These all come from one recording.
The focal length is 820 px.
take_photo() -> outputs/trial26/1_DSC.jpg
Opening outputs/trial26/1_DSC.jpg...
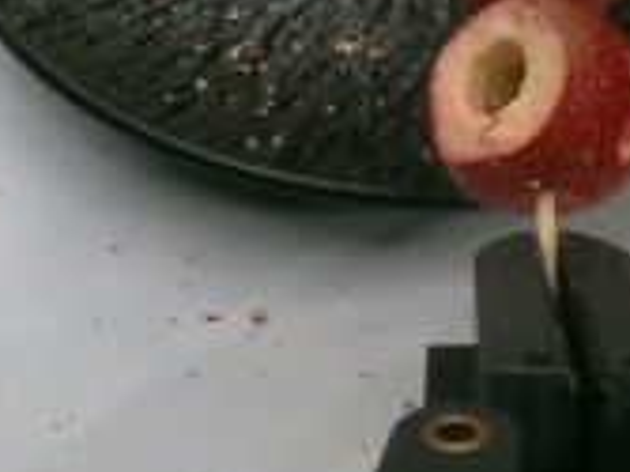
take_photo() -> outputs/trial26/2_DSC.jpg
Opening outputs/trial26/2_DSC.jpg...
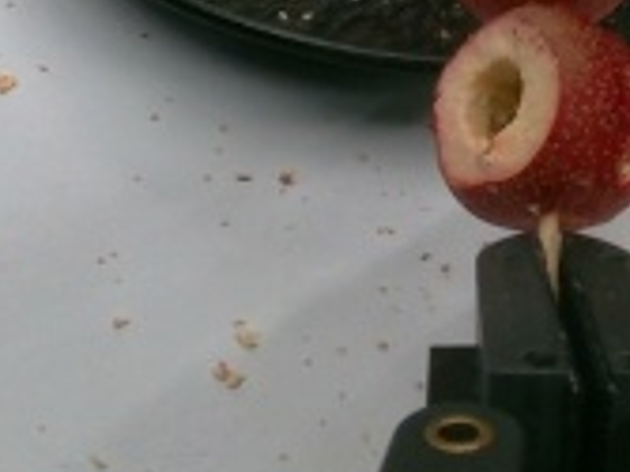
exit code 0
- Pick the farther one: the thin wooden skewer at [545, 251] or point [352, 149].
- point [352, 149]
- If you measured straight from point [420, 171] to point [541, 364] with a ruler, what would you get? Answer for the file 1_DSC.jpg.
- ~8.5 centimetres
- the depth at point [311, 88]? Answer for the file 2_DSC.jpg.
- ~19.1 centimetres
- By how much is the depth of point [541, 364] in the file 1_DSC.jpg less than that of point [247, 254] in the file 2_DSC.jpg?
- 8.7 centimetres
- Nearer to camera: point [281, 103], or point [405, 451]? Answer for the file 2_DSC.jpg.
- point [405, 451]
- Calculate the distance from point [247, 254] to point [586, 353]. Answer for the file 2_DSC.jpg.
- ~9.5 centimetres
